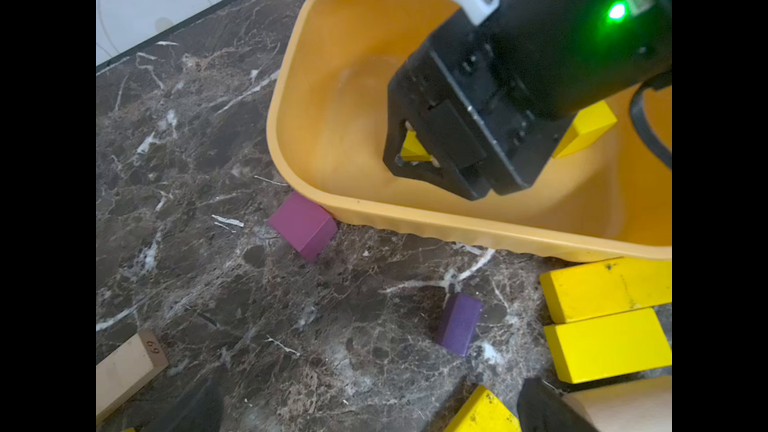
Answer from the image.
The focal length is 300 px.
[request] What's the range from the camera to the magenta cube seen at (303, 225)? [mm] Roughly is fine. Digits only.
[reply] 184
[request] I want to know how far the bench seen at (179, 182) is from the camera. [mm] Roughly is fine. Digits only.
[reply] 227
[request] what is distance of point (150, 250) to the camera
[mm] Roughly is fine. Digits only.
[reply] 210
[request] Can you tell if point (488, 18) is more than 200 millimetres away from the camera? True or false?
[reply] false
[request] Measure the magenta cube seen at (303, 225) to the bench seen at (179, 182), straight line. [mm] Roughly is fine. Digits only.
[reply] 121
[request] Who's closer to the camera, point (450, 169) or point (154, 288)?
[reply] point (450, 169)
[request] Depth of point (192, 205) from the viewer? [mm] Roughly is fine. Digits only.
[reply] 221
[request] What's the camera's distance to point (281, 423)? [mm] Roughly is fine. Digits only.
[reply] 176
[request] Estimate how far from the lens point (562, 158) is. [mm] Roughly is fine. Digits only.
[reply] 227
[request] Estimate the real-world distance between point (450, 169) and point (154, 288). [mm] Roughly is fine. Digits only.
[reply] 213
